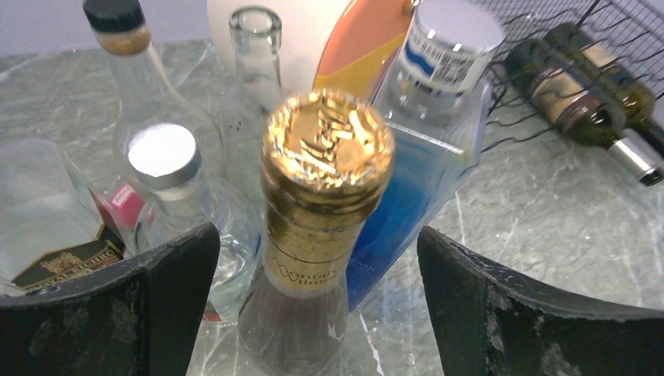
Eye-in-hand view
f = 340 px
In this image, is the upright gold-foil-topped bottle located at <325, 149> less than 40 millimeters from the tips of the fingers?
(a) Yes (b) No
(b) No
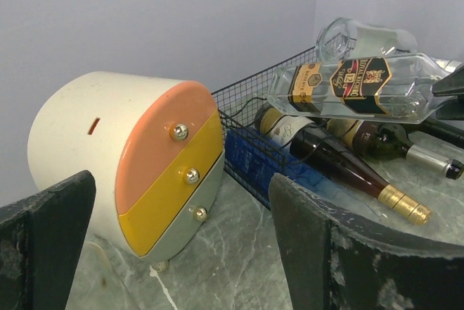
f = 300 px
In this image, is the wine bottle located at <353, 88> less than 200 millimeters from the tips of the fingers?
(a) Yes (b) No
(b) No
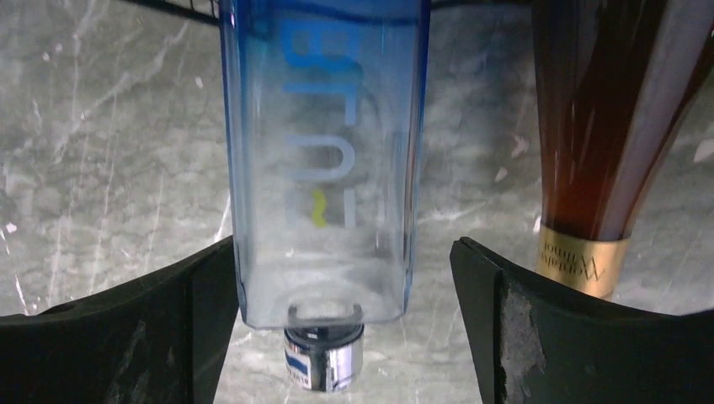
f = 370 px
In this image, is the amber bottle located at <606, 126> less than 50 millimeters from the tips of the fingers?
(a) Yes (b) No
(b) No
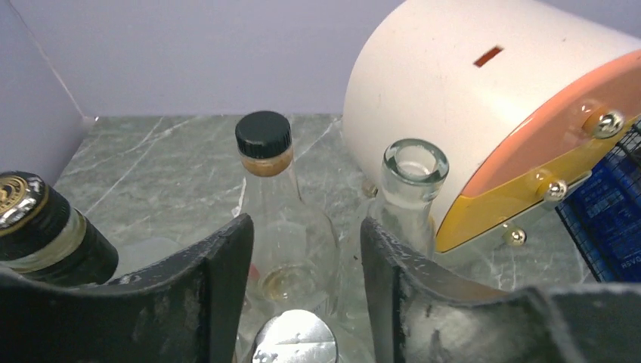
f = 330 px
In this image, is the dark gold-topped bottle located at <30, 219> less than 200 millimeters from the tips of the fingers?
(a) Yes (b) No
(a) Yes
